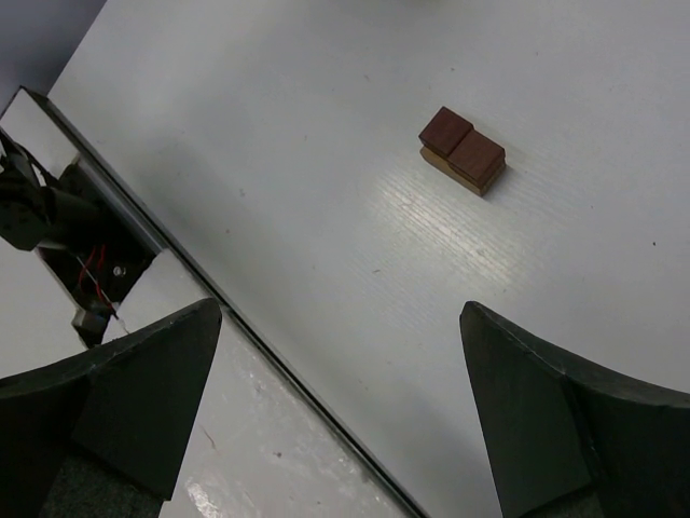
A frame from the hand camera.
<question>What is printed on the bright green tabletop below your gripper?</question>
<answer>The tabletop is white or pale grey, not green.</answer>
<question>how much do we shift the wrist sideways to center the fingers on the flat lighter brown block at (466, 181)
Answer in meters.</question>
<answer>right by 0.088 metres</answer>
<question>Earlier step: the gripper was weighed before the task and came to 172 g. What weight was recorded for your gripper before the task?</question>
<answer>My gripper's recorded weight was 172 g.</answer>
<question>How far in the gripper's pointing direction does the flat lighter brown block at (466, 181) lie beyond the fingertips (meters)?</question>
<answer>approx. 0.166 metres</answer>
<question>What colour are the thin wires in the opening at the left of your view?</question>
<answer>Red</answer>
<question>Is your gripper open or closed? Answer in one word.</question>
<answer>Open</answer>
